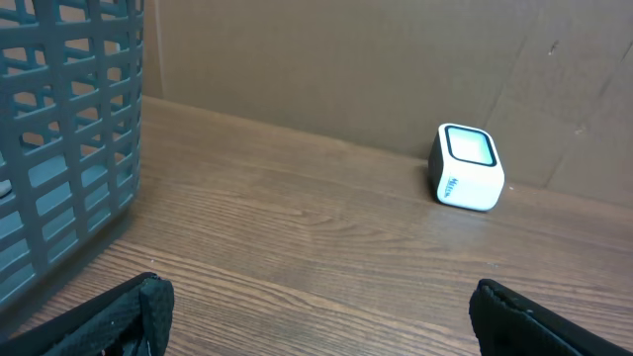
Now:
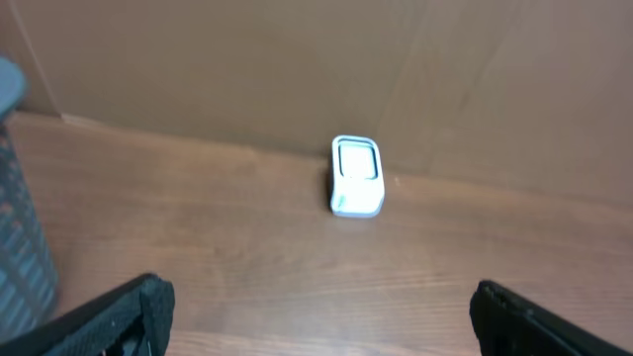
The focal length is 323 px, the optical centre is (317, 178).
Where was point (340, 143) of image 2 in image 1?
[448, 130]
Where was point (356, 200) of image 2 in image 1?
[469, 187]
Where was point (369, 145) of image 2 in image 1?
[482, 134]
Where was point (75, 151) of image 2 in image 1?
[174, 120]
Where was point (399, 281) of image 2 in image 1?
[537, 283]
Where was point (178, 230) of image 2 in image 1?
[263, 190]
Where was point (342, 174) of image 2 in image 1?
[453, 156]
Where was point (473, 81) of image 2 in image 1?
[616, 63]
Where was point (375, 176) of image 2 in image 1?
[492, 163]
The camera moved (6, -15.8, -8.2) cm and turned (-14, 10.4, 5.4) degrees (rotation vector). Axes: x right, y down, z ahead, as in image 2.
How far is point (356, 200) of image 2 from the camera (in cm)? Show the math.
Match in image 1: (469, 187)
Lens distortion: small
Without the rotation = (469, 187) rotated by (14, -10.4, -5.4) degrees = (402, 98)
Disparity in y = 98 - 200 = -102 px
Pixels from centre = 98 - 178 = -80 px
Depth = (focal length * move down - pixels from centre * move ahead) / disparity = (323 * (-15.8) - (-80) * (-8.2)) / (-102) = (-5103.4 - 656) / (-102) = -5759.4 / (-102) = 56.5 cm
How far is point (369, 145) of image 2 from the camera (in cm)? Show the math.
Match in image 1: (482, 134)
Lens distortion: small
Without the rotation = (482, 134) rotated by (14, -10.4, -5.4) degrees = (414, 42)
Disparity in y = 42 - 145 = -103 px
Pixels from centre = 42 - 178 = -136 px
Depth = (focal length * move down - pixels from centre * move ahead) / disparity = (323 * (-15.8) - (-136) * (-8.2)) / (-103) = (-5103.4 - 1115.2) / (-103) = -6218.6 / (-103) = 60.4 cm
